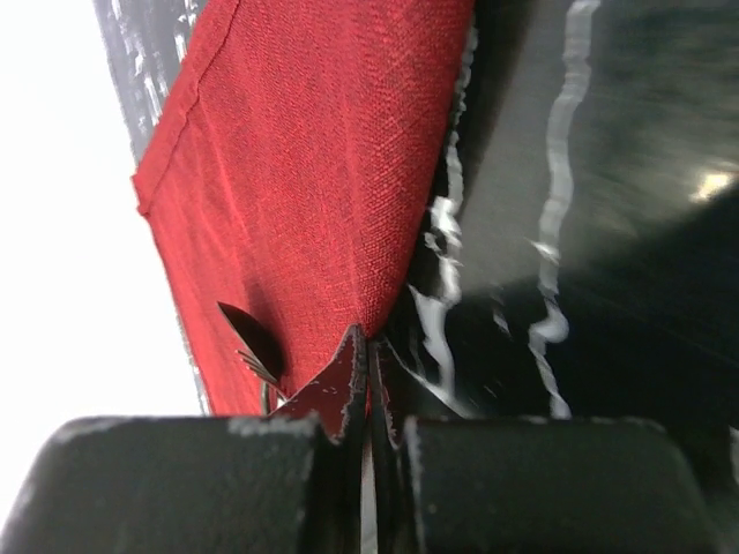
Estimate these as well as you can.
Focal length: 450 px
Depth reading at point (634, 58), in cm?

6.6

Point (176, 374) is further than point (677, 66) by how much, in cm?

49.9

Depth of point (278, 42) minus depth of point (439, 206), in cm?

3.4

What's the depth of point (540, 224) in this frame, in cm?

8.8

how far apart point (176, 374) and point (677, 66)
(Unit: cm)

59.5

the depth at point (155, 72), in cm?

27.9

Please estimate how far point (278, 42) lies from point (634, 58). (Unit: cm)

11.1

How far does point (439, 206) sit from point (155, 72), in cm?

25.4

